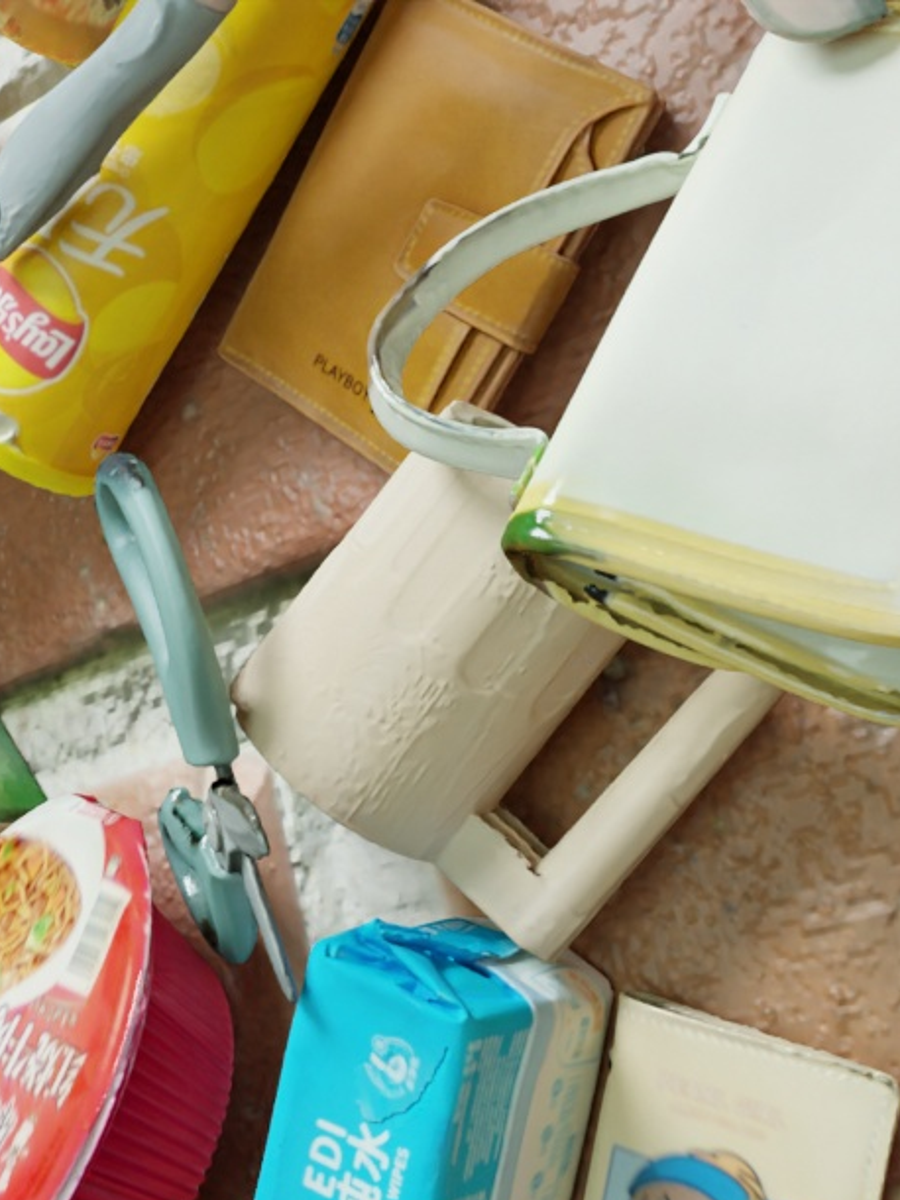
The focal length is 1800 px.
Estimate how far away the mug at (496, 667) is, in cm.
50.1
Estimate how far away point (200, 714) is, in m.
0.52
